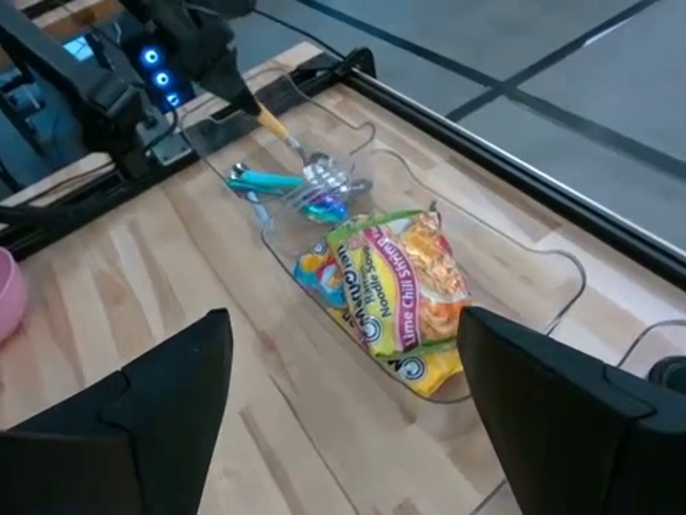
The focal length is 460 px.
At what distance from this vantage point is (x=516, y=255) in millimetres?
511

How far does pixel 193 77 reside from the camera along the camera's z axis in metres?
0.45

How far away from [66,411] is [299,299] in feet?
1.52

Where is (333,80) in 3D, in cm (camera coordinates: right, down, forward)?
(-1.7, -29.9, 78.7)

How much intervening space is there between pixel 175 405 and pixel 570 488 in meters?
0.06

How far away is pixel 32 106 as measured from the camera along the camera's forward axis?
7.598 ft

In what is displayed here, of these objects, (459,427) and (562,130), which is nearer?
(459,427)

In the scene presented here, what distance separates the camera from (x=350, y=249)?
0.42 metres

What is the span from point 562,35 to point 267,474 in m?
2.59

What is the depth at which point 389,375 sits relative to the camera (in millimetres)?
439

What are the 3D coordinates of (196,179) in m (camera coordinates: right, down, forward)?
(-0.224, -0.119, 0.699)

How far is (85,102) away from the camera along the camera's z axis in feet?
1.89

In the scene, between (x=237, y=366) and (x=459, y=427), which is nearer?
(x=459, y=427)

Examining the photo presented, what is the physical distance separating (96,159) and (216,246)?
35.0cm

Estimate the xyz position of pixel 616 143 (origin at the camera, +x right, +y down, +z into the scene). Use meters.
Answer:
(1.028, -0.428, 1.810)

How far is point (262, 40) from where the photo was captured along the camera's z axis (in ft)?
9.61

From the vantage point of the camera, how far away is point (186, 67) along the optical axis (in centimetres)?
43.9

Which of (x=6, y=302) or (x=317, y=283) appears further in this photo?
(x=6, y=302)

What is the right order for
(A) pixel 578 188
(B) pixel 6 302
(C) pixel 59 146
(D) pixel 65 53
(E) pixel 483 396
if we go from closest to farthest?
(E) pixel 483 396
(B) pixel 6 302
(D) pixel 65 53
(A) pixel 578 188
(C) pixel 59 146

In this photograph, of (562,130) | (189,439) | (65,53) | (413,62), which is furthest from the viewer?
(413,62)

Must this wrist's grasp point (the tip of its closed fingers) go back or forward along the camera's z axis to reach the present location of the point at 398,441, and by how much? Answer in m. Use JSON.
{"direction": "forward", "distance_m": 0.300}

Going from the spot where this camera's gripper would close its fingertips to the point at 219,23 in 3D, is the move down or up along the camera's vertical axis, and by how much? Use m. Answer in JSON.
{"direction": "up", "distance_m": 0.239}

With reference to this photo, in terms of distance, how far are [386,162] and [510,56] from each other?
2.01m

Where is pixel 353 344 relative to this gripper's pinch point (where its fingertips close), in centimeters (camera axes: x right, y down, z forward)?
(0.7, 7.0, 36.7)

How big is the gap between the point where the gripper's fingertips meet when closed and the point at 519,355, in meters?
0.04

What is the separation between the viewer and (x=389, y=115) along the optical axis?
0.71 m

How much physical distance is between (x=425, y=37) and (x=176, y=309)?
2.48 metres
